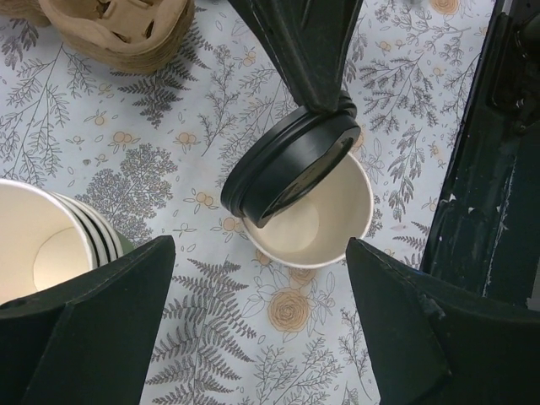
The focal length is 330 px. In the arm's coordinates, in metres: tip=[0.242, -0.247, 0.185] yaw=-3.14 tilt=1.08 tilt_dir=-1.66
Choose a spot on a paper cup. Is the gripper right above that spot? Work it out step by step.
Paper cup: at (306, 236)
Going straight down, the gripper lands at: (233, 258)
Error right in the image: about 0.070 m
Error up in the image: about 0.022 m
Image right, in the arm's axes = (cos(yaw), sin(yaw)) = (cos(-3.14), sin(-3.14)) = (-1.000, -0.002)
Image up, in the arm's axes = (-sin(yaw), cos(yaw)) = (0.002, -1.000)
Move = error right * image right + error up * image up = 0.070 * (-1.000, -0.002) + 0.022 * (0.002, -1.000) = (-0.070, -0.022) m
Target = tip + move = (0.242, -0.247) + (-0.070, -0.022) = (0.172, -0.269) m
Distance to move = sqrt((-0.070)^2 + (-0.022)^2) = 0.073 m
Lined up (within 0.02 m)? 0.073 >= 0.02, so no
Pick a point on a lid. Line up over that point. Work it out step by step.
Lid: at (300, 149)
Going straight down, the gripper lands at: (233, 258)
Error right in the image: about 0.016 m
Error up in the image: about 0.042 m
Image right, in the arm's axes = (cos(yaw), sin(yaw)) = (cos(-3.14), sin(-3.14)) = (-1.000, -0.002)
Image up, in the arm's axes = (-sin(yaw), cos(yaw)) = (0.002, -1.000)
Move = error right * image right + error up * image up = 0.016 * (-1.000, -0.002) + 0.042 * (0.002, -1.000) = (-0.016, -0.042) m
Target = tip + move = (0.242, -0.247) + (-0.016, -0.042) = (0.226, -0.289) m
Distance to move = sqrt((-0.016)^2 + (-0.042)^2) = 0.045 m
Lined up to begin with (within 0.02 m)? 0.045 >= 0.02, so no
